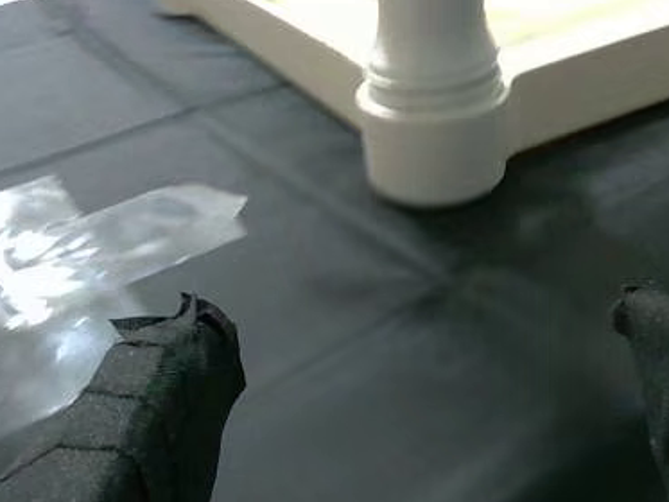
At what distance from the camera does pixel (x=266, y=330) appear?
Its depth is about 0.188 meters.
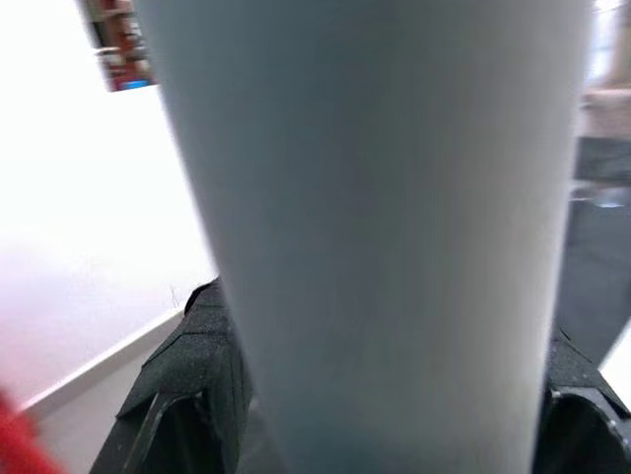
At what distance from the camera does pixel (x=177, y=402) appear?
Its depth is about 0.060 meters.
